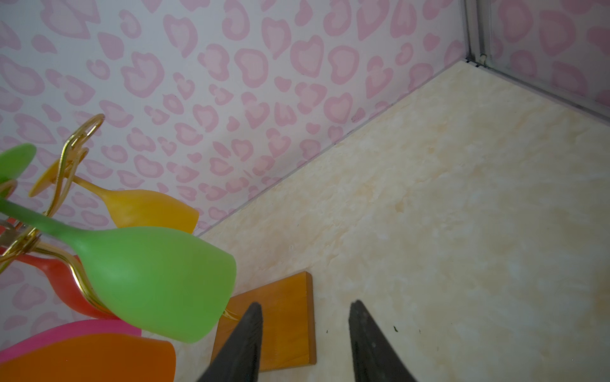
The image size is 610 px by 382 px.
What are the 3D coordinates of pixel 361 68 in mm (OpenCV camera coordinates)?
(129, -255, 473)

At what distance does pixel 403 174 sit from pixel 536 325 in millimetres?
234

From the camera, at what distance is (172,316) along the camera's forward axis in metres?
0.167

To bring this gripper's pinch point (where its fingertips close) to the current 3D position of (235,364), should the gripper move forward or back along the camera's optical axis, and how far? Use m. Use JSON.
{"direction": "back", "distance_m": 0.032}

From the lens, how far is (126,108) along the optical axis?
1.599ft

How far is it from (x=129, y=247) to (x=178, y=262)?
35mm

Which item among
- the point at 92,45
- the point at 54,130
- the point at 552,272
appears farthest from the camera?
the point at 54,130

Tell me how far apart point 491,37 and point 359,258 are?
0.490 meters

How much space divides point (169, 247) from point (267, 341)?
245 millimetres

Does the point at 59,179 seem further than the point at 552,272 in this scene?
No

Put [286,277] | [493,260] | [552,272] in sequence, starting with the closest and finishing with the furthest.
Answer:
[552,272] → [493,260] → [286,277]

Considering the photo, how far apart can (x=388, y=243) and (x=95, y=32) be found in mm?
634

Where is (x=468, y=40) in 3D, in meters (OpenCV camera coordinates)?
(0.344, -0.296, 0.445)

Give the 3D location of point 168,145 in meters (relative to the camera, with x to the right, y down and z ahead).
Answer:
(-0.348, -0.112, 0.552)

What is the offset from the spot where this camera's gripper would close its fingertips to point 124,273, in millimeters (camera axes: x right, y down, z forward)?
(-127, 4, 58)

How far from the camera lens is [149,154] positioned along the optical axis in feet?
1.848

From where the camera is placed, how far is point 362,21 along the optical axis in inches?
16.47

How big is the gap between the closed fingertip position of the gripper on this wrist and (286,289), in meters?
0.293

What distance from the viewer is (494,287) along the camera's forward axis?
0.760 feet

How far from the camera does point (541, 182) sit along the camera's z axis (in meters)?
0.257

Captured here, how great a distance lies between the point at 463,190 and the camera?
1.000 feet

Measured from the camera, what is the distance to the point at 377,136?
46.8 cm

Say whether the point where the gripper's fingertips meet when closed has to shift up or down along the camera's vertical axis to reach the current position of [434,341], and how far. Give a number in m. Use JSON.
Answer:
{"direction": "down", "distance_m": 0.105}

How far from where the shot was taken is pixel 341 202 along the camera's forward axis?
0.429 m

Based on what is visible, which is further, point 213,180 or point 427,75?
point 213,180

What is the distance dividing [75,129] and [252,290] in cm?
55.3

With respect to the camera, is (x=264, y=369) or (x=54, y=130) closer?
(x=264, y=369)
